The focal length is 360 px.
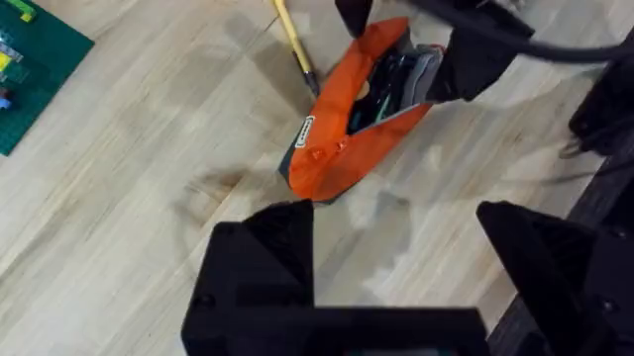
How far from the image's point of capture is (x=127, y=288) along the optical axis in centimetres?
40.4

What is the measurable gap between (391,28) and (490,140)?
0.198 metres

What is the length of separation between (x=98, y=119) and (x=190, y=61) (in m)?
0.124

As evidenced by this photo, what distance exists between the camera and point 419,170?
45.1cm

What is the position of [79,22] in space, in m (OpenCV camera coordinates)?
(-0.273, -0.186, 0.420)

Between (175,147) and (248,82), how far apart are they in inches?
4.54

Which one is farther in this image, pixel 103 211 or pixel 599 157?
pixel 599 157

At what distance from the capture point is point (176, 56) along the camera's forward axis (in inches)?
16.87

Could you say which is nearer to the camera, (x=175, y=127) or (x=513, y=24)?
(x=513, y=24)

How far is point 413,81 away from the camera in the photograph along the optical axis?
408 mm

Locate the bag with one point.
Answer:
[357, 109]

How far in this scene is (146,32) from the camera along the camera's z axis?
0.427 metres

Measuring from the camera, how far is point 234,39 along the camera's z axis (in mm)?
437

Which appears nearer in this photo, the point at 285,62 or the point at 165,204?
the point at 165,204

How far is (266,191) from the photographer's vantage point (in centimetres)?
42.9

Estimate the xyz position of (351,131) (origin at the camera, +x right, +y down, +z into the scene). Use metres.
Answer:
(0.041, -0.057, 0.404)

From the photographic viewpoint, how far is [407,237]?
44.3 centimetres

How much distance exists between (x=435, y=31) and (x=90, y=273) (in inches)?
19.93
